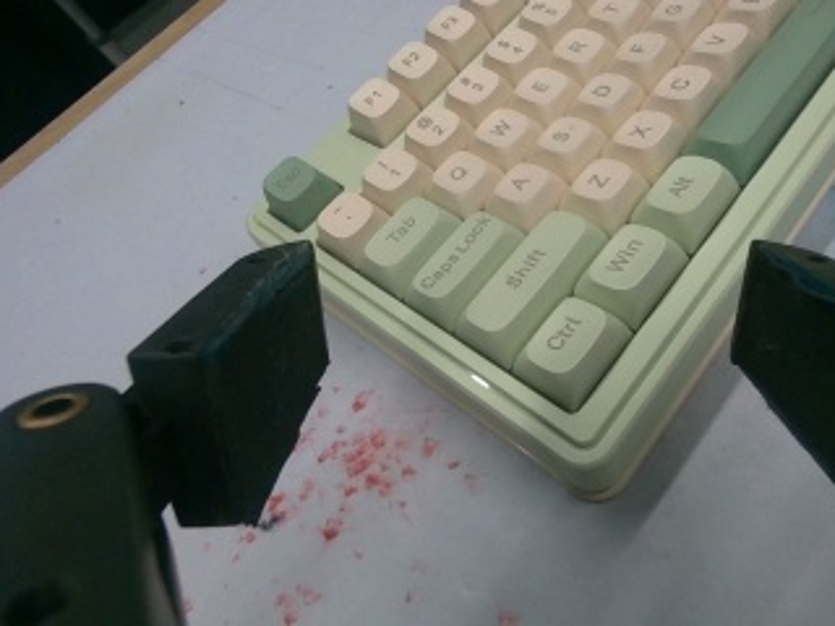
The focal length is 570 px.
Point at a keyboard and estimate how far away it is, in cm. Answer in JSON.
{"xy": [536, 191], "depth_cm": 14.6}
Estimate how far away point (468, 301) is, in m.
0.139
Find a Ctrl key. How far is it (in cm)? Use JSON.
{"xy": [572, 350], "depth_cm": 12.0}
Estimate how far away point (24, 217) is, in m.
0.298
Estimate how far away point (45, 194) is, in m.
0.304
